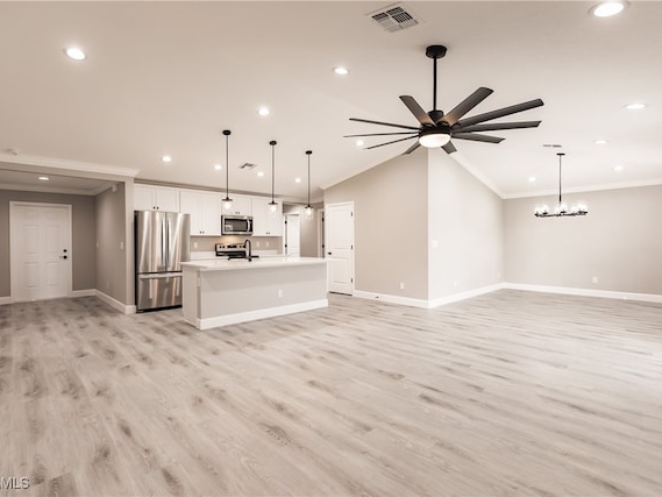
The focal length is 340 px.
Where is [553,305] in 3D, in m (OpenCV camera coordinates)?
(4.38, 1.13, 6.90)

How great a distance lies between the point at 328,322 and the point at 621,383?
3.41 m

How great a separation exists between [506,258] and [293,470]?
8.92 metres

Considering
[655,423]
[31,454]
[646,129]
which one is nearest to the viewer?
[31,454]

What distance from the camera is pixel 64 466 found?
6.28ft

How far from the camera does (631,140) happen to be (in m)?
5.13

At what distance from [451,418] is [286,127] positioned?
426 centimetres

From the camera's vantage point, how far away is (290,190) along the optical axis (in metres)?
8.42

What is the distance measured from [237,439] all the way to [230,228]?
6.07 metres

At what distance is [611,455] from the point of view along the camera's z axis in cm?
209

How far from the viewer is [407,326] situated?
511 centimetres

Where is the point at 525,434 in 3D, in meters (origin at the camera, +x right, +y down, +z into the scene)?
(1.28, 1.23, 2.30)

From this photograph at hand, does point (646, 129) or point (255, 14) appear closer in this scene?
point (255, 14)

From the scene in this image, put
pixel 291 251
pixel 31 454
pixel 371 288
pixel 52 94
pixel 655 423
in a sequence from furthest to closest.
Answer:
pixel 291 251, pixel 371 288, pixel 52 94, pixel 655 423, pixel 31 454

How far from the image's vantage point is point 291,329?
16.0 feet

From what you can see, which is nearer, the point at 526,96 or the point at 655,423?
the point at 655,423

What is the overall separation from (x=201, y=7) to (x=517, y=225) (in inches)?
349

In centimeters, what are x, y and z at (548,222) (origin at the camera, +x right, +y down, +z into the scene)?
(535, -63, 860)

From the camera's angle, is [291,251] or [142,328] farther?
[291,251]

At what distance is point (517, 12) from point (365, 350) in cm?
337

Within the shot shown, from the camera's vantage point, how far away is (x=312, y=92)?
421 cm

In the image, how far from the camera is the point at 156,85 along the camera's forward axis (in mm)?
3693

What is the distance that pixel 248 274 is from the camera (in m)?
5.38
